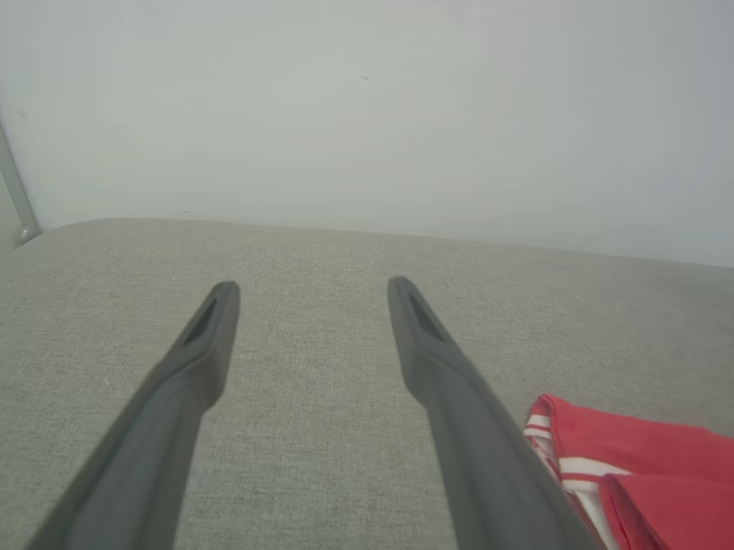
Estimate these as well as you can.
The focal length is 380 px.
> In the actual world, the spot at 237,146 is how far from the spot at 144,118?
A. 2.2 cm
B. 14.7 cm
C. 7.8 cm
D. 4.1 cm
B
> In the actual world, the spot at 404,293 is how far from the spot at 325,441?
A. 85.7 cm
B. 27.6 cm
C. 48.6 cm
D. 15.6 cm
D
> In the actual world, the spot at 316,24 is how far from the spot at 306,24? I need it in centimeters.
1.2 cm.
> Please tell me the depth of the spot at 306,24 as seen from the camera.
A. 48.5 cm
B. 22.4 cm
A
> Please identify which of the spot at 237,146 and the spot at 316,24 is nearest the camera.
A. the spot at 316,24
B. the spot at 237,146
A
